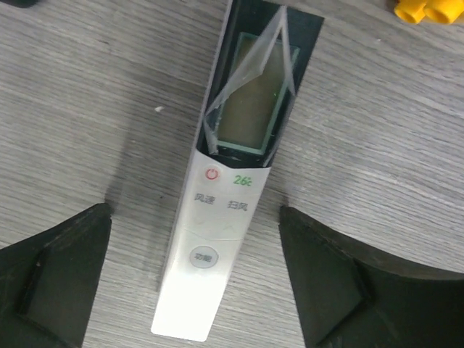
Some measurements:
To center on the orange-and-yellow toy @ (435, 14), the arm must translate right.
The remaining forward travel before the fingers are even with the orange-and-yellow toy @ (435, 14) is 1.8 cm.
